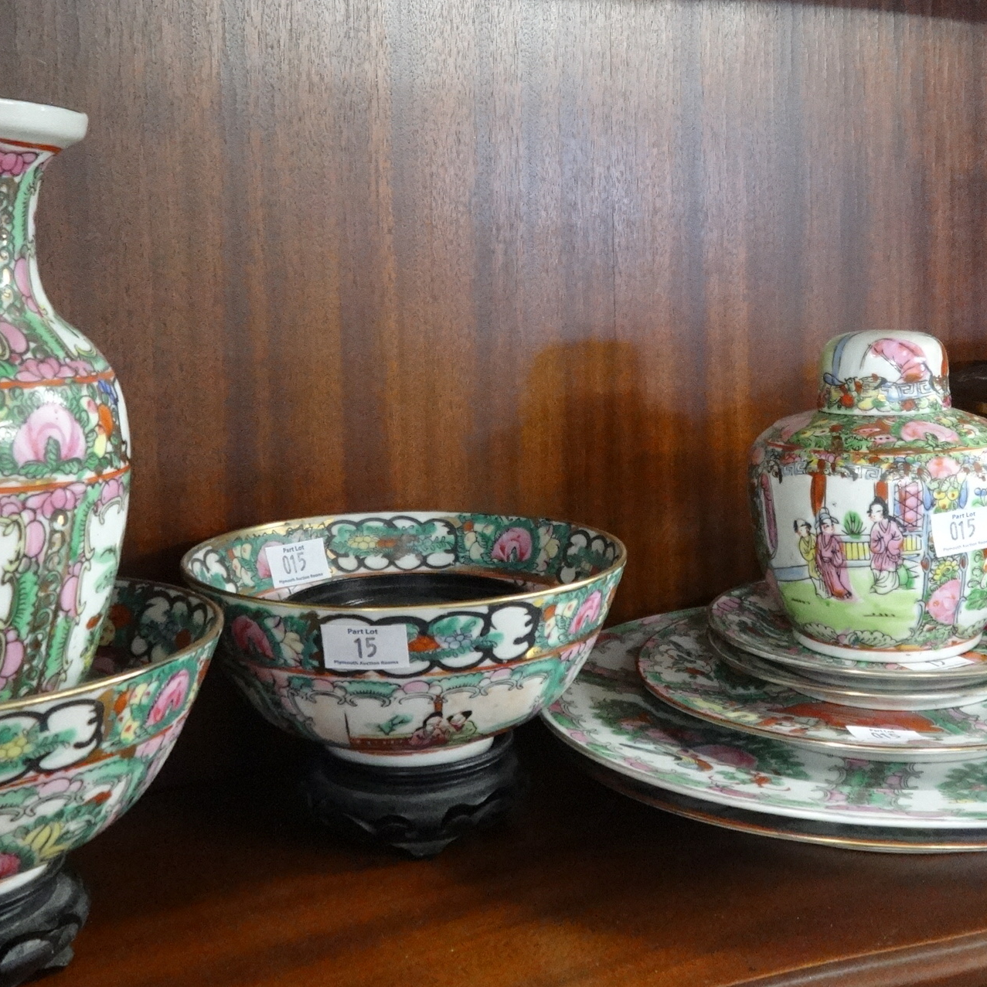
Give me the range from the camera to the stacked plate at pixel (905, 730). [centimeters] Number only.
66.2

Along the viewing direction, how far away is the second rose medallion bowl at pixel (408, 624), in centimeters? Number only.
58.9

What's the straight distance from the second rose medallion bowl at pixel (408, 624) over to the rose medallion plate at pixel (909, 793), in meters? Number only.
0.187

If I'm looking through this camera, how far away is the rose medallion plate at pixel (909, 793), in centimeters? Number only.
63.3

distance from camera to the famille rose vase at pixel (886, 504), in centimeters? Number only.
68.0

